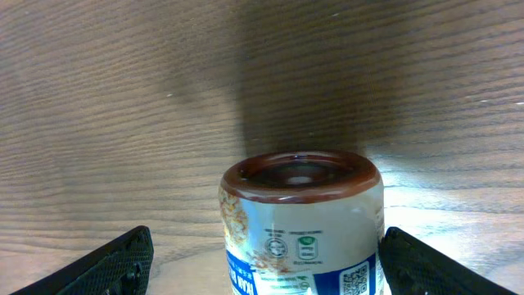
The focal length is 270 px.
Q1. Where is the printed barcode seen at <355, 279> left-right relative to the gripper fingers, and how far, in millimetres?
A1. right: 30

